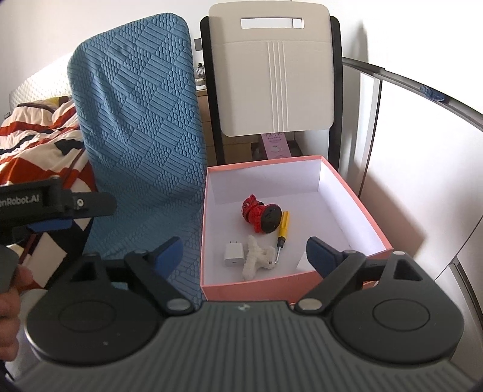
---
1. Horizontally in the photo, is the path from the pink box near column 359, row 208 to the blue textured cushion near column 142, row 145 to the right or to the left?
Left.
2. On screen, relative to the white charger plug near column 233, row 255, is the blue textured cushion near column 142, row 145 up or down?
Up.
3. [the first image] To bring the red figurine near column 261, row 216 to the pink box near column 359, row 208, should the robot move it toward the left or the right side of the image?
Right.
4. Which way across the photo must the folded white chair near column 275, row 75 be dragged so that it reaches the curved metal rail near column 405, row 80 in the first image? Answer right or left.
Right.
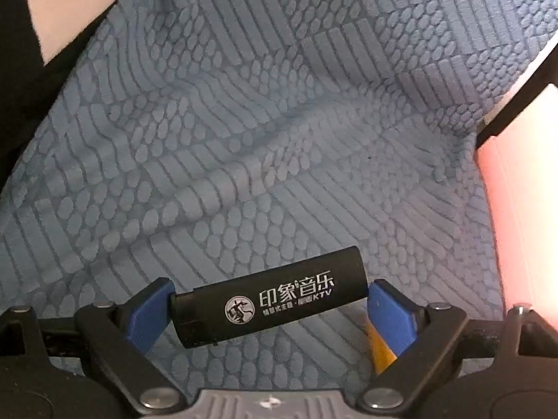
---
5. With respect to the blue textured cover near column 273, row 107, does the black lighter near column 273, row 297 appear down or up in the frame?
Down.
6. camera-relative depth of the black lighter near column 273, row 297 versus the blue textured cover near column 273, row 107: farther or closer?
Closer.
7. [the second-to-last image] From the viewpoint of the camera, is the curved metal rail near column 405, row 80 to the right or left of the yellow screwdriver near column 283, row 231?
Right.
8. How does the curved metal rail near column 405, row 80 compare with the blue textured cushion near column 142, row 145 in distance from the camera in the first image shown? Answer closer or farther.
Closer.
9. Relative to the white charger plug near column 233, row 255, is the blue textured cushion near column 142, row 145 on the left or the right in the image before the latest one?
Left.
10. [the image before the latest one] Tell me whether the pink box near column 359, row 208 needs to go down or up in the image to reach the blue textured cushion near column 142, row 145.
Up.
